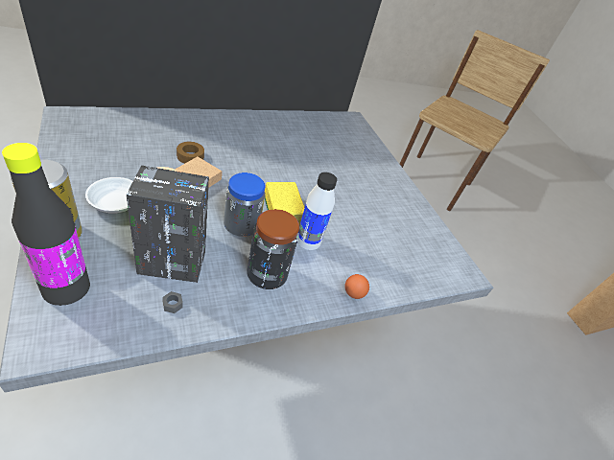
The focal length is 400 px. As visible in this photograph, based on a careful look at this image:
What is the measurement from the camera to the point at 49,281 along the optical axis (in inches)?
20.10

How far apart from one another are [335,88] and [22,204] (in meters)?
0.89

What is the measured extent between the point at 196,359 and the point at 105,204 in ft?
3.09

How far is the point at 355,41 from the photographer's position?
1063mm

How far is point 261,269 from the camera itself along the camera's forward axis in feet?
1.97

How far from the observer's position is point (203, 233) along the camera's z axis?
599 millimetres

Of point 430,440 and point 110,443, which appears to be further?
point 430,440

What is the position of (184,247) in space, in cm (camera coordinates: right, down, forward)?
(-17.1, 2.5, 56.4)

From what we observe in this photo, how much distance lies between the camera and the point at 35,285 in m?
0.56

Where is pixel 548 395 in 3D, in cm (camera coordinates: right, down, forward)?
(100.0, 68.6, 167.7)

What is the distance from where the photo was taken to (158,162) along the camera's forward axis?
0.80 meters

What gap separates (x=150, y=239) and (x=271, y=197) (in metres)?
0.25

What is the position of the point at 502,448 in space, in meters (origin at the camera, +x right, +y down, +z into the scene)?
(0.712, 0.800, 1.476)

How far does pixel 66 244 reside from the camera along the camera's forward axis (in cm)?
48.8

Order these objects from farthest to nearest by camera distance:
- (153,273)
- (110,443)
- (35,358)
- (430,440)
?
(430,440), (110,443), (153,273), (35,358)

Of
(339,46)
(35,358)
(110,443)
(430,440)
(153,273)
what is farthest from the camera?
(430,440)

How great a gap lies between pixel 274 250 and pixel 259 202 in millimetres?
122

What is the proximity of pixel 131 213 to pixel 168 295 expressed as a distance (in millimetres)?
132

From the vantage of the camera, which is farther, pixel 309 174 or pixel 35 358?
pixel 309 174

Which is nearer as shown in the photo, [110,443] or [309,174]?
[309,174]

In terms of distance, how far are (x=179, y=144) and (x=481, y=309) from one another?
1.66 m

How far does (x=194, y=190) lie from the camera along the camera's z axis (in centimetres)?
52.8

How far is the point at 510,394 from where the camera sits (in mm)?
1644
